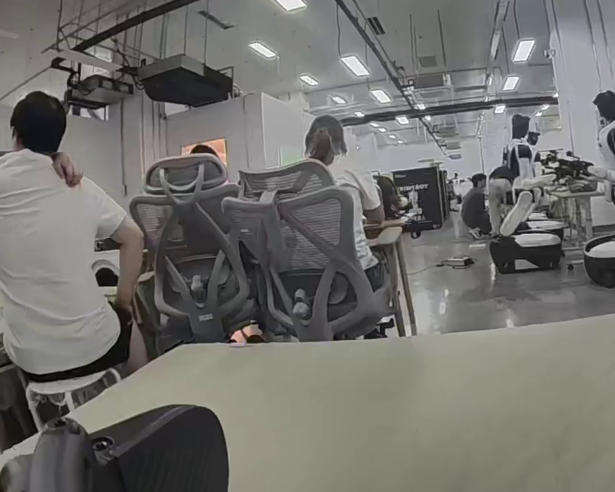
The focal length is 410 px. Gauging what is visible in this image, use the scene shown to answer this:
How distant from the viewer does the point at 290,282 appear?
5.174 feet

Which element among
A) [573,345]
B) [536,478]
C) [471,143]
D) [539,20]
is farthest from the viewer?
[471,143]

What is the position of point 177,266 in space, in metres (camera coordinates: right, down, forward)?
(-0.599, 0.096, 1.843)

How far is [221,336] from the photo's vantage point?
1.90 meters

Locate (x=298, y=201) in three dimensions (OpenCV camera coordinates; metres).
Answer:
(-0.031, -0.146, 1.368)

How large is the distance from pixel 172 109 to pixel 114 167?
5.276 ft

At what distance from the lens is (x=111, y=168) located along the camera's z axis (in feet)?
24.47

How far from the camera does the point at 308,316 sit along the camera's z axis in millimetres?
1561

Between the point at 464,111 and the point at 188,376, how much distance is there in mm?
7441

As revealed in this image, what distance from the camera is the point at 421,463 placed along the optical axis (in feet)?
1.82

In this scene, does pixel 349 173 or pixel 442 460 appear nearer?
pixel 442 460

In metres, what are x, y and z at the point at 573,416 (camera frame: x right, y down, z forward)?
(0.421, 0.302, 0.540)

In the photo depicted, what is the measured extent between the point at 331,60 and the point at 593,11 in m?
5.11

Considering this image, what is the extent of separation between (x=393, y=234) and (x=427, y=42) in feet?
23.95

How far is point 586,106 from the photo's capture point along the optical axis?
4.65 m

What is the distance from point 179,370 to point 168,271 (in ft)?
2.55

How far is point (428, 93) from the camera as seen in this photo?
25.401ft

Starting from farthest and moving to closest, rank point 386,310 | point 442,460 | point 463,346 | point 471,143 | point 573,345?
point 471,143 → point 386,310 → point 463,346 → point 573,345 → point 442,460

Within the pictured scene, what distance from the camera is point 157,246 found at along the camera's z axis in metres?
1.80

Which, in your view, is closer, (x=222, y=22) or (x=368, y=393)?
(x=368, y=393)

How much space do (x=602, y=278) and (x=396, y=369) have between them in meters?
2.53

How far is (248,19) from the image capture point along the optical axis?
7.08 metres

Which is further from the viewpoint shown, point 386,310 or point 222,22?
point 222,22
